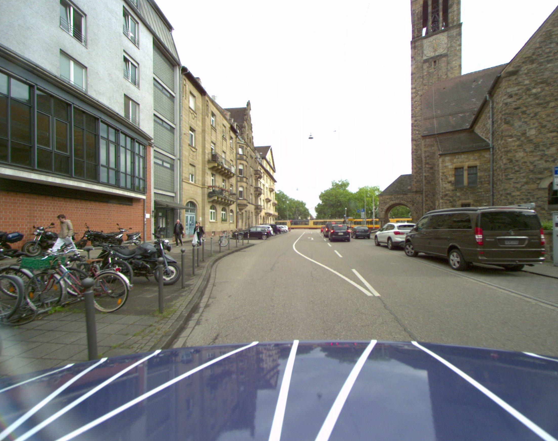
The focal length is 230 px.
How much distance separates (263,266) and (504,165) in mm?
15993

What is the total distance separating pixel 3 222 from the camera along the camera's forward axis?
9.62 metres

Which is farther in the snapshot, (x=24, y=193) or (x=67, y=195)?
(x=67, y=195)

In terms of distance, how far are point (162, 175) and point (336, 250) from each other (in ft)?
49.6

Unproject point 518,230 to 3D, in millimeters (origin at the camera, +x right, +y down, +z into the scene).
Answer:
(6485, 261, 5690)

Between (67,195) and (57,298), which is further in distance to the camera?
(67,195)

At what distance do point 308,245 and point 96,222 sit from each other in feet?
45.2

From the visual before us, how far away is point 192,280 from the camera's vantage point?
6919 millimetres

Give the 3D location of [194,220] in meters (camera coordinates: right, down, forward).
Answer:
(-8.49, 0.08, 24.22)

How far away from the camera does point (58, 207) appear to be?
11.5m

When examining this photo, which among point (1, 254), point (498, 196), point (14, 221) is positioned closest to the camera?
point (1, 254)

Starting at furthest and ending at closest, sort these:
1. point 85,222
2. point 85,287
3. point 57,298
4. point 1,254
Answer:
point 85,222 → point 1,254 → point 85,287 → point 57,298

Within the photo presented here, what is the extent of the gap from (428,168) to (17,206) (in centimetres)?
2941

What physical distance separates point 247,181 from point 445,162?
2823 cm

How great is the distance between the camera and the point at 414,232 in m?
9.33

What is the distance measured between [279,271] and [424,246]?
581 cm

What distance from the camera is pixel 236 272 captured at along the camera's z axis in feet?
28.0

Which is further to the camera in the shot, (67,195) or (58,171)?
(58,171)

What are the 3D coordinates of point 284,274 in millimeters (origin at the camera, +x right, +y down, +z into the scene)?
(242, 1856, 7900)

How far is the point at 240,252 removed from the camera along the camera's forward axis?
50.2 feet

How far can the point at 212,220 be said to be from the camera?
27.4m

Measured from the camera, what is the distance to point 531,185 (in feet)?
41.2

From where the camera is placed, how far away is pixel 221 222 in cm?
2913
